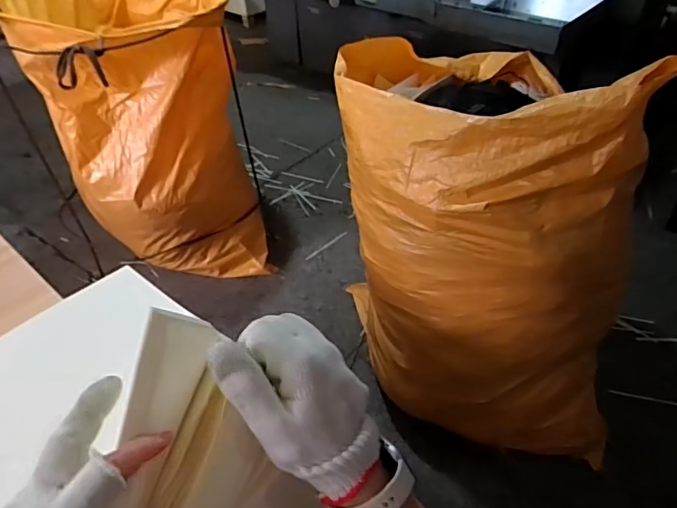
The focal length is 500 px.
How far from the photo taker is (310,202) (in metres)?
2.44

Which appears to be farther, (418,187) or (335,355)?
(418,187)

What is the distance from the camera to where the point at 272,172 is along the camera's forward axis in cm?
262.7

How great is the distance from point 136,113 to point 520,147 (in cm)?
125.4

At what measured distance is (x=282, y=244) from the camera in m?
2.18

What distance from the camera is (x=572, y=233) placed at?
1.11 m

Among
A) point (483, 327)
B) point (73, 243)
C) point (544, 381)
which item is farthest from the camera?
point (73, 243)

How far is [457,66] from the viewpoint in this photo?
59.20 inches

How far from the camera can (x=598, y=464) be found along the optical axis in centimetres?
147.0

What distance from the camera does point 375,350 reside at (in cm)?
154.6

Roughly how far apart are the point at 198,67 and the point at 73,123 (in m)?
0.44

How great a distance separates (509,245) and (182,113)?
3.853ft

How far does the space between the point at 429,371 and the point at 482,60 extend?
3.105ft

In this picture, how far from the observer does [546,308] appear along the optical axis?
1213 millimetres

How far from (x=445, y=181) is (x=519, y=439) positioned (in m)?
0.86

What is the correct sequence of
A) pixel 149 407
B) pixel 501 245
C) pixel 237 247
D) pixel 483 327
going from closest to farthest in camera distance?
pixel 149 407 < pixel 501 245 < pixel 483 327 < pixel 237 247

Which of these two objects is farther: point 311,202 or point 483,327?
point 311,202

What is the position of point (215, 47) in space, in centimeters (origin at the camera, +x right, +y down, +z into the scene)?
(-40.2, -68.0, 167.1)

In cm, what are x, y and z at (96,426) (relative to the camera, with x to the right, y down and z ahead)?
(-14.5, 10.4, 31.1)

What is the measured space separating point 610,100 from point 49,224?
2205 millimetres

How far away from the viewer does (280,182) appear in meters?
2.56

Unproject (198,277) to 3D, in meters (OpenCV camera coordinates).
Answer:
(-0.557, 0.093, 2.042)

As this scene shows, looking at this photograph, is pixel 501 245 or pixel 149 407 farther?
pixel 501 245
